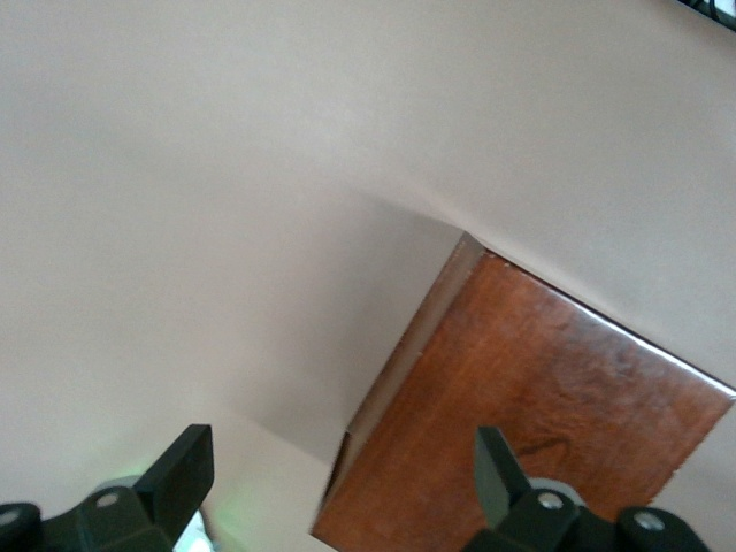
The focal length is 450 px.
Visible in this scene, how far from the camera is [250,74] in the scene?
23.52 inches

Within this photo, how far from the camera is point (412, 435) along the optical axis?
0.429 meters

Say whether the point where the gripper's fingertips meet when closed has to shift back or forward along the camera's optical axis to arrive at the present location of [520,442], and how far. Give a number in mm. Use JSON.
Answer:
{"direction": "forward", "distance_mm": 252}

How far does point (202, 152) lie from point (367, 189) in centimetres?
23.9

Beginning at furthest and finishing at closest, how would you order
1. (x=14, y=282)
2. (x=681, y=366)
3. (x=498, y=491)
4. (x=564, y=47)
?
1. (x=14, y=282)
2. (x=564, y=47)
3. (x=681, y=366)
4. (x=498, y=491)

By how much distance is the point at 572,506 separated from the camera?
0.328 feet

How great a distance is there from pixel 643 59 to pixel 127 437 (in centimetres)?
91.8

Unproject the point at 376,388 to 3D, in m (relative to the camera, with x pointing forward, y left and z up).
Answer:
(0.598, -0.007, -0.144)

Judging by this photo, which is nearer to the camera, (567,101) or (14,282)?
(567,101)

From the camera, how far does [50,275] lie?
687mm

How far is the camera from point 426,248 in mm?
609

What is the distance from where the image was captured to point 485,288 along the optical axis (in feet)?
1.299

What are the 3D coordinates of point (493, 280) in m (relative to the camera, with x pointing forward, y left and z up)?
(0.394, -0.108, 0.001)

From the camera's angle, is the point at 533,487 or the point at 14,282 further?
the point at 14,282

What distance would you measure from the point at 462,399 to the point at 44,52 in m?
0.730

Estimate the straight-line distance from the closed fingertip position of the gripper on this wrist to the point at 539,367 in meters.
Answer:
0.288

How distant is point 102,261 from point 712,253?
85.1cm

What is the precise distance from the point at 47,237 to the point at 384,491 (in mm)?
625

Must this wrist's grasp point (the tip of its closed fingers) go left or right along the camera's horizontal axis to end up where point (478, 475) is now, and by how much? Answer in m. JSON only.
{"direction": "right", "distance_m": 0.048}

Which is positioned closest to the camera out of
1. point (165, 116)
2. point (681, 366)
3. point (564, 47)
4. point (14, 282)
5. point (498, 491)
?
point (498, 491)

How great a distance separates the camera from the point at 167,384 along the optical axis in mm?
695

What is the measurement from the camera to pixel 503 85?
0.562 metres

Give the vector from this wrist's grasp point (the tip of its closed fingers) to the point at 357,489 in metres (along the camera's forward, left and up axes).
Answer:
(0.282, 0.004, -0.147)

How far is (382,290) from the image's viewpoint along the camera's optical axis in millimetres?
627

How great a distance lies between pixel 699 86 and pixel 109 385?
3.042ft

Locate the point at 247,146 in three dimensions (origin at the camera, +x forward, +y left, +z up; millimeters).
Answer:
(615, 171, 186)

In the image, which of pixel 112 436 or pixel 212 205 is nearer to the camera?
pixel 212 205
